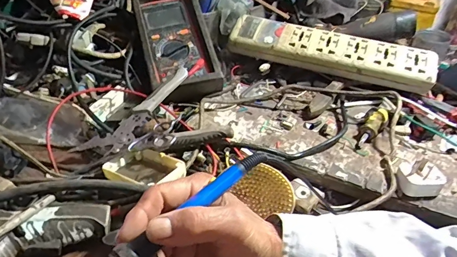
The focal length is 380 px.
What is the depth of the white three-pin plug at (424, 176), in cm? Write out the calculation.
Endpoints: (396, 178), (446, 178)
True size ≈ 6.1 cm
Size in the image = 446 − 396 = 50 px
Depth = focal length × true size ÷ size in the image = 380 × 6.1 ÷ 50 = 46.4 cm
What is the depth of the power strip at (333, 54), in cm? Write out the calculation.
Endpoints: (231, 33), (437, 74)
True size ≈ 36.0 cm
Size in the image = √((437 − 231)² + (74 − 33)²) = 210 px
Depth = focal length × true size ÷ size in the image = 380 × 36.0 ÷ 210 = 65.1 cm
